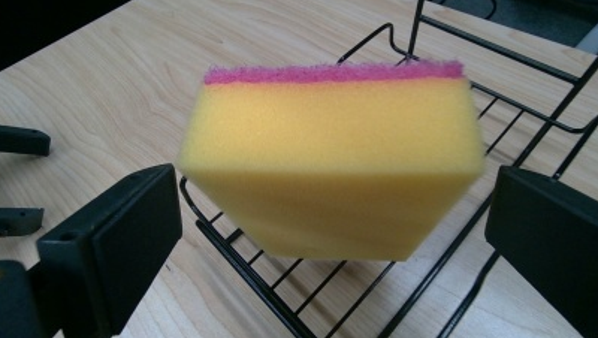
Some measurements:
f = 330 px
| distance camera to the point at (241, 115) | 8.2 cm |
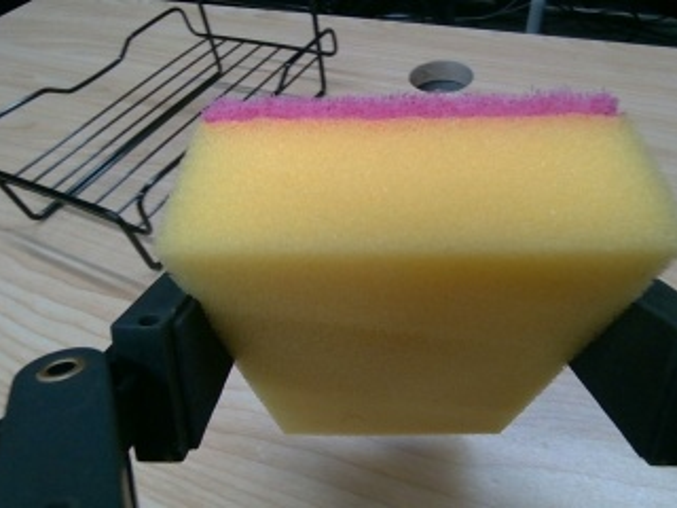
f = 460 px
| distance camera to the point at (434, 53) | 38.0 cm |
